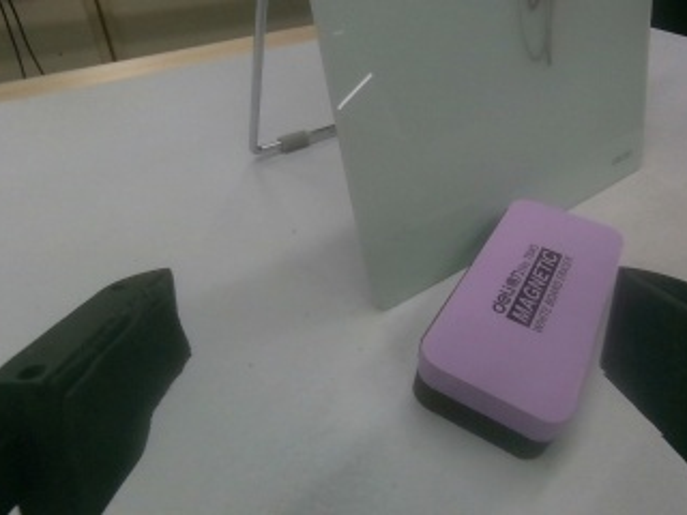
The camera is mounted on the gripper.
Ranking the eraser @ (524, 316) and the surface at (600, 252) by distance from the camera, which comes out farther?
the surface at (600, 252)
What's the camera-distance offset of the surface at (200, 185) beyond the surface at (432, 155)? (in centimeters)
8.1cm
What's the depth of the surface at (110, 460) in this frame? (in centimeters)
6.6cm
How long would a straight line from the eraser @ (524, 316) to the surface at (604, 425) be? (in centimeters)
4.8cm
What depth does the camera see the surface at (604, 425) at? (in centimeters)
16.5cm
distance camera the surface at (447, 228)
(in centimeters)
21.1cm
